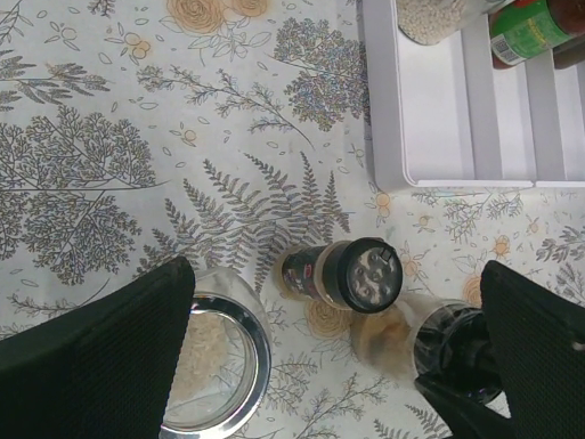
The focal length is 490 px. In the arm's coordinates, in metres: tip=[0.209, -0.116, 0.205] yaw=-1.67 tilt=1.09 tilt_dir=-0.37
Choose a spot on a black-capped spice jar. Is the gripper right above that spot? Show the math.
Black-capped spice jar: pixel (344, 274)
Where the gripper would land: (203, 273)
Gap right in the image ~ 0.052 m
Gap up in the image ~ -0.001 m
Image right, in the arm's axes = (cos(yaw), sin(yaw)) = (cos(-1.67), sin(-1.67)) = (-0.099, -0.995)
Image up, in the arm's axes = (-sin(yaw), cos(yaw)) = (0.995, -0.099)
Move = gap right * image right + gap up * image up = 0.052 * (-0.099, -0.995) + (-0.001) * (0.995, -0.099) = (-0.006, -0.052) m
New position = tip + move = (0.209, -0.116) + (-0.006, -0.052) = (0.203, -0.168) m
Distance to move = sqrt((-0.006)**2 + (-0.052)**2) = 0.052 m
Lined up (within 0.02 m)? 0.052 >= 0.02, so no
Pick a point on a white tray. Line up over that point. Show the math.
White tray: pixel (479, 125)
Where the gripper would land: (203, 273)
Gap right in the image ~ 0.233 m
Gap up in the image ~ 0.132 m
Image right, in the arm's axes = (cos(yaw), sin(yaw)) = (cos(-1.67), sin(-1.67)) = (-0.099, -0.995)
Image up, in the arm's axes = (-sin(yaw), cos(yaw)) = (0.995, -0.099)
Move = gap right * image right + gap up * image up = 0.233 * (-0.099, -0.995) + 0.132 * (0.995, -0.099) = (0.108, -0.245) m
New position = tip + move = (0.209, -0.116) + (0.108, -0.245) = (0.317, -0.361) m
Distance to move = sqrt(0.108**2 + (-0.245)**2) = 0.268 m
Lined up to begin with (within 0.02 m)? 0.268 >= 0.02, so no
